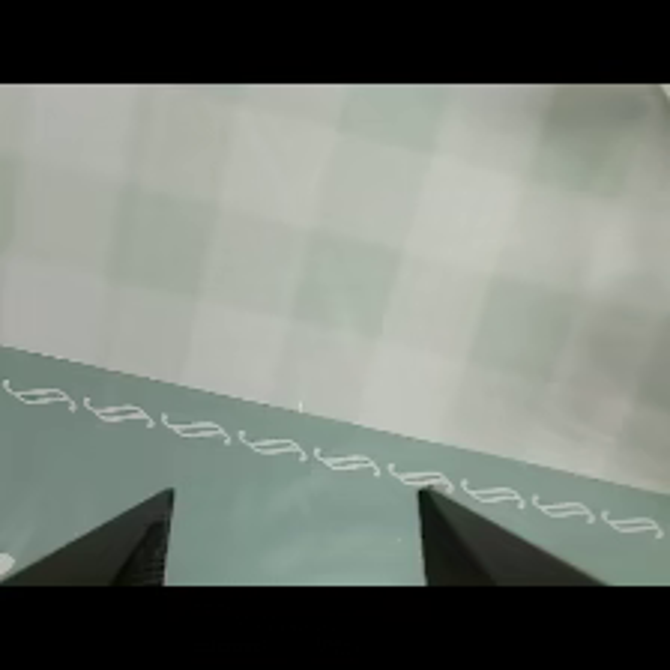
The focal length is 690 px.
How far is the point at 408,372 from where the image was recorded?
0.315 m

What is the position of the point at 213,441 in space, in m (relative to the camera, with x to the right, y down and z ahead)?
(-0.036, 0.032, 0.322)

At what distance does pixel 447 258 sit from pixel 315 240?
0.058 metres

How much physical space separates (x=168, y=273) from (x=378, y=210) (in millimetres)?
94

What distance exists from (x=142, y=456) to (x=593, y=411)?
213 mm

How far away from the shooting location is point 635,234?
0.298 m

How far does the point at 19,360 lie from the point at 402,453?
0.182m

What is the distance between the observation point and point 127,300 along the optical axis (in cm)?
30.1

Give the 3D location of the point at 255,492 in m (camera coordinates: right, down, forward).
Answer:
(-0.017, 0.058, 0.330)

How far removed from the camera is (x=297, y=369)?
0.313 m

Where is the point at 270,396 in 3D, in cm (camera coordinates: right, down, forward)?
(-0.9, 1.1, 31.7)

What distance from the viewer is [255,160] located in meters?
0.283

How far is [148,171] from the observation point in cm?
28.4

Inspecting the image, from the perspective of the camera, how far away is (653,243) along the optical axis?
0.299 m

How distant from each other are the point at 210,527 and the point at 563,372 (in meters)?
0.182

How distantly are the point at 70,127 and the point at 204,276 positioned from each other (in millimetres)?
80

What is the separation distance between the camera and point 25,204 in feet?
0.940

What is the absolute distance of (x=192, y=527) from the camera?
1.096ft
